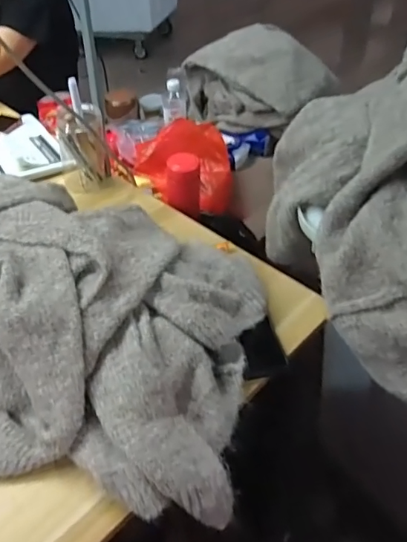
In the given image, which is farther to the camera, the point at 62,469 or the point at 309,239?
the point at 309,239

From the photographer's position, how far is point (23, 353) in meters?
0.544

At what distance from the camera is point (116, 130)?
3.617 feet

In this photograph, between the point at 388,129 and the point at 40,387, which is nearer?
the point at 40,387

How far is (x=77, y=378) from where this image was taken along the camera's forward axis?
0.546 m

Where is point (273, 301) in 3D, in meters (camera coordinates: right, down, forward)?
(0.091, 0.035, 0.753)

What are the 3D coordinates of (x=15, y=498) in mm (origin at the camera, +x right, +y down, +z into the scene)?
(-201, 229, 525)

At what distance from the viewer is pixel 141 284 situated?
60.3 centimetres

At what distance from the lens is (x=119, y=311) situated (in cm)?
58.2

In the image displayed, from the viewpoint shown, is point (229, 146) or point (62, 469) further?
point (229, 146)

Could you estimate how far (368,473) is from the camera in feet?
3.399

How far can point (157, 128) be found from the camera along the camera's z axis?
46.26 inches

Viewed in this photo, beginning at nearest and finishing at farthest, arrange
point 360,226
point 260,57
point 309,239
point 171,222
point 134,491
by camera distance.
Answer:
point 134,491
point 360,226
point 309,239
point 171,222
point 260,57

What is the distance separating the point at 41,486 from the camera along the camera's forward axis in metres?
0.533

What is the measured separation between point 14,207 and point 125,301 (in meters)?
0.213

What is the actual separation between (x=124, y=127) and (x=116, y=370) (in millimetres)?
723

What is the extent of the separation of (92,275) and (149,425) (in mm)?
180

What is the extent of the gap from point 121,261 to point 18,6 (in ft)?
2.983

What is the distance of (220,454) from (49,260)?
0.293 m

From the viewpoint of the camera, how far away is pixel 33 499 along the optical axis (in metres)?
0.526

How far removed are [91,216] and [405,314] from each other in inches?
15.63

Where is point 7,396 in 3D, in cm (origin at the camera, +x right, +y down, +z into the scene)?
(-22.9, 13.8, 55.4)

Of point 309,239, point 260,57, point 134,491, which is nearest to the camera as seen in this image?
point 134,491
